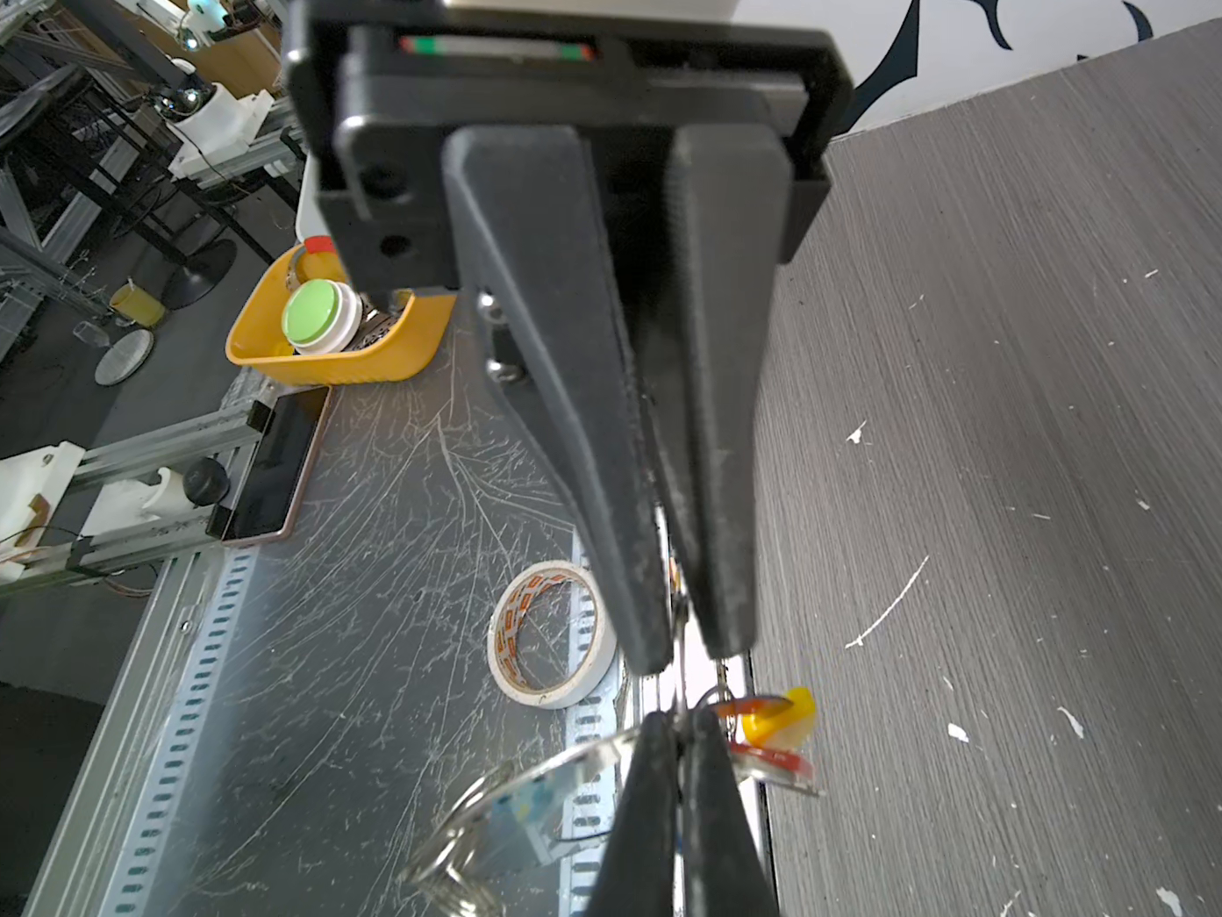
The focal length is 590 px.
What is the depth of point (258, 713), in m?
0.482
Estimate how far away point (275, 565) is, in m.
0.553
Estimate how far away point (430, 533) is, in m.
0.517
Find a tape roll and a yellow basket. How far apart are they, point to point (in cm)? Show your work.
Tape roll: at (544, 574), depth ≈ 44.4 cm
Yellow basket: at (257, 347), depth ≈ 64.9 cm
Difference in the image plane ≈ 40.1 cm
Depth difference = 64.9 - 44.4 = 20.5 cm
Straight-line distance = √(difference in the image plane² + depth difference²) = √(40.1² + 20.5²) = 45.0 cm
